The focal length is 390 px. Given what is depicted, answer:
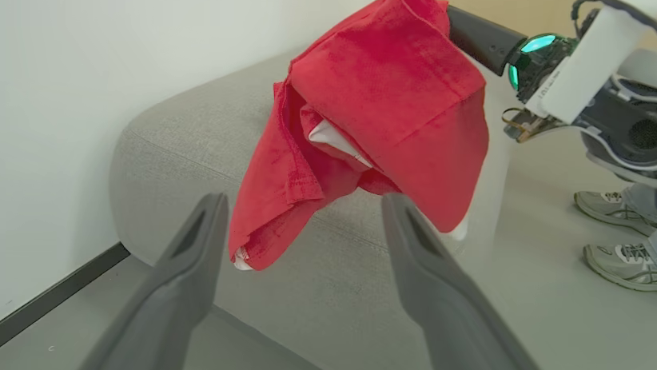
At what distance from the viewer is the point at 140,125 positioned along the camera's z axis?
55.5 centimetres

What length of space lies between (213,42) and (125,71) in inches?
7.91

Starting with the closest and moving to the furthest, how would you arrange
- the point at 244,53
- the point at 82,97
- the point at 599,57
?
the point at 599,57
the point at 82,97
the point at 244,53

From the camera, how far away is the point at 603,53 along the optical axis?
17.9 centimetres

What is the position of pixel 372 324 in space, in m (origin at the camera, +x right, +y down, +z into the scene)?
(0.048, 0.154, 0.451)

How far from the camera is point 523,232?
3.354 feet

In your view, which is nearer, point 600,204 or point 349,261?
point 349,261

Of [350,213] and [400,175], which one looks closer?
[400,175]

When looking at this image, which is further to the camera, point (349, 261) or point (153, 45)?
point (153, 45)

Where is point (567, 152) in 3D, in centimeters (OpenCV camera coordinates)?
(84.9, -11.7, 140.9)

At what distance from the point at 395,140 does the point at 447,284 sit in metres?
0.149

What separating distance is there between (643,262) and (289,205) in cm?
96.6

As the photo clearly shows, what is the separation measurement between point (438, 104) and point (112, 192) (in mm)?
562

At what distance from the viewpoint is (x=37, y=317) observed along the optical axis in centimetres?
62.9

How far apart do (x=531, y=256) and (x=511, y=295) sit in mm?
156

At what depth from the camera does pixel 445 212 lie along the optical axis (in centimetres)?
23.9

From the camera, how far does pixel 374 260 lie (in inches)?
17.06

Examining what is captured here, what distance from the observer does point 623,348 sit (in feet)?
2.553

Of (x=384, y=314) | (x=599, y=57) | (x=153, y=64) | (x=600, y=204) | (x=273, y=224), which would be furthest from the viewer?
(x=600, y=204)

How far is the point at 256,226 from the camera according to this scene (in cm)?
27.4

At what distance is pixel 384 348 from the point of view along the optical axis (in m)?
0.462

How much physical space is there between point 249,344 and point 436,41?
605 millimetres

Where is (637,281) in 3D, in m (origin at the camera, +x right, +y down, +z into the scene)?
(0.682, 0.214, 0.889)
